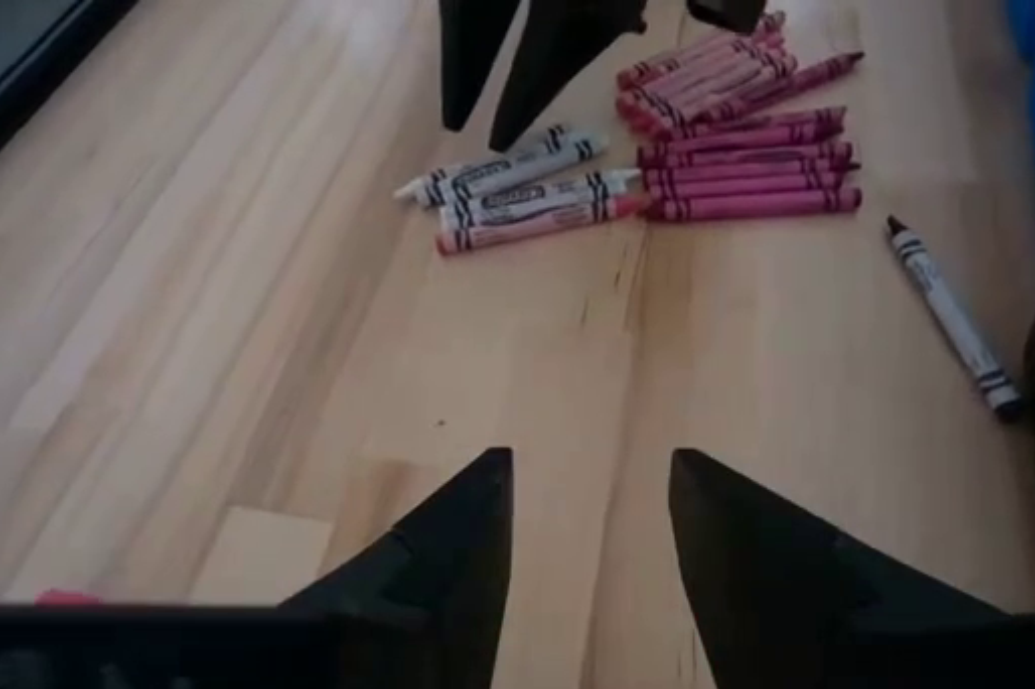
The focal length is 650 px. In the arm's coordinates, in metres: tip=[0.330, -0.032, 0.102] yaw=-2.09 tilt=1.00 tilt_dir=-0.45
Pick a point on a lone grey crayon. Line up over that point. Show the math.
Lone grey crayon: pixel (953, 319)
Where the gripper would land: (613, 642)
Error right in the picture: about 0.127 m
Error up in the picture: about 0.102 m
Picture right, in the arm's axes = (cos(yaw), sin(yaw)) = (cos(-2.09), sin(-2.09)) = (-0.496, -0.868)
Picture up, in the arm's axes = (-sin(yaw), cos(yaw)) = (0.868, -0.496)
Move = error right * picture right + error up * picture up = 0.127 * (-0.496, -0.868) + 0.102 * (0.868, -0.496) = (0.026, -0.161) m
Goal = tip + move = (0.330, -0.032) + (0.026, -0.161) = (0.356, -0.193) m
Length of the move = sqrt(0.026^2 + (-0.161)^2) = 0.163 m
Lined up to begin with (within 0.02 m)? 0.163 >= 0.02, so no
